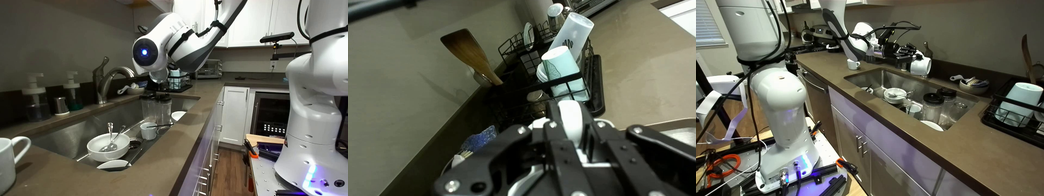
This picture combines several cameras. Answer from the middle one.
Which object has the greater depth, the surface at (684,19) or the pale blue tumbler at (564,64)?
surface at (684,19)
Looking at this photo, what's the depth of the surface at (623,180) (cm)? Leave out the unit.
8
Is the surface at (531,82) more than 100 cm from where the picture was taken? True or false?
false
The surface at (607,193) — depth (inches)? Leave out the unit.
3
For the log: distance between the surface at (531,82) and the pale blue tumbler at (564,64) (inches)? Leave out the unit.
12
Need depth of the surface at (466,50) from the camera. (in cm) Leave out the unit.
49
